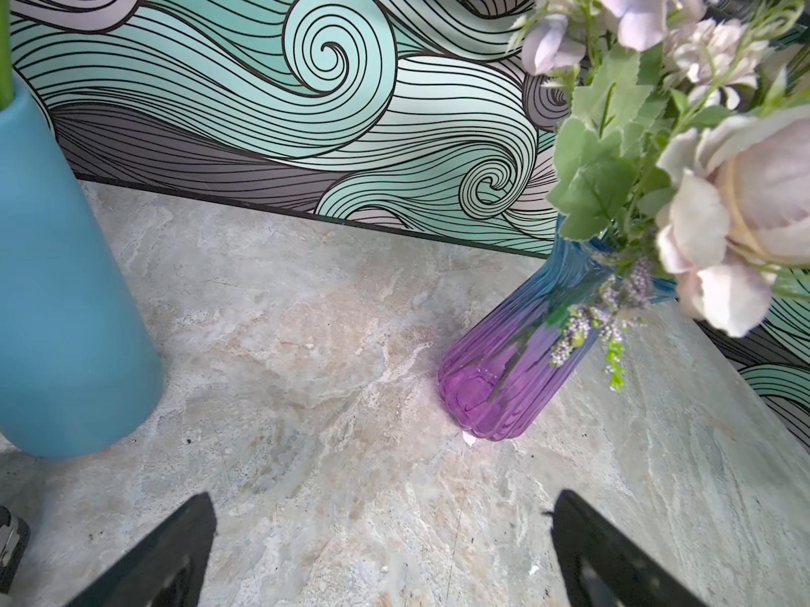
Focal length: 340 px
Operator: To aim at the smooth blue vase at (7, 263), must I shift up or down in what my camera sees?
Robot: Up
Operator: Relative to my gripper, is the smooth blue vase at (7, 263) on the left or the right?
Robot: Left
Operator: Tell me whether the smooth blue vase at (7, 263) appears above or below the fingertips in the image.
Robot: Above
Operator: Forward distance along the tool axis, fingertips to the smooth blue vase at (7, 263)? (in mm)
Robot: About 73 millimeters
